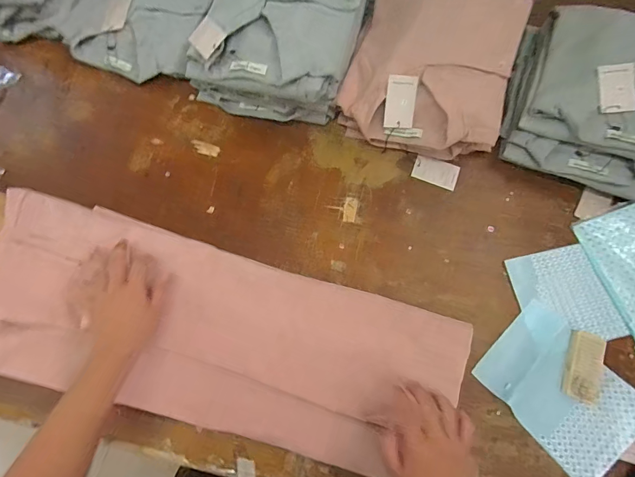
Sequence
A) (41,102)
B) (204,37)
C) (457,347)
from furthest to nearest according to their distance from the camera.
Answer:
(41,102)
(204,37)
(457,347)

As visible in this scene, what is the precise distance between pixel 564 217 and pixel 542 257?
0.294 ft

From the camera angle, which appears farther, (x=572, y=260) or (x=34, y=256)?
(x=572, y=260)

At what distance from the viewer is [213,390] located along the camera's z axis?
1.699 ft

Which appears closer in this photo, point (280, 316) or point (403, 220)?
point (280, 316)

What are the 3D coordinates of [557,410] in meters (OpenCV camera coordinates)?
(0.367, 0.263, 0.535)

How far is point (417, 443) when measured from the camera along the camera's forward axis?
408 mm

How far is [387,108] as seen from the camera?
1.877 ft

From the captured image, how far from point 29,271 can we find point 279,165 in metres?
0.422

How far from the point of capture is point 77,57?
64.1 cm

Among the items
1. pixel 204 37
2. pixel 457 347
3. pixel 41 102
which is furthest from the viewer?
pixel 41 102

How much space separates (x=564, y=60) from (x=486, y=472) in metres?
0.676

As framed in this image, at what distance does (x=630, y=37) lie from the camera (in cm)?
54.3

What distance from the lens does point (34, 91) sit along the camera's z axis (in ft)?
2.101

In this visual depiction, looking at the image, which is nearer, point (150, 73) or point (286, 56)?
point (286, 56)

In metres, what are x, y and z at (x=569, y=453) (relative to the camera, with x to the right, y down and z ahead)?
(0.374, 0.318, 0.519)

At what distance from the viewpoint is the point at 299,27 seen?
0.529m

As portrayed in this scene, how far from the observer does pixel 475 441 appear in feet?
1.698

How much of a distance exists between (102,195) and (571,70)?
828mm

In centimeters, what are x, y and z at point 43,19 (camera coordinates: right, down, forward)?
(-50.2, -40.1, 64.1)

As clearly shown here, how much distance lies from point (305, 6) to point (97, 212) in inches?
17.98

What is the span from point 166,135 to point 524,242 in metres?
0.660

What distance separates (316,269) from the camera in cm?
58.4
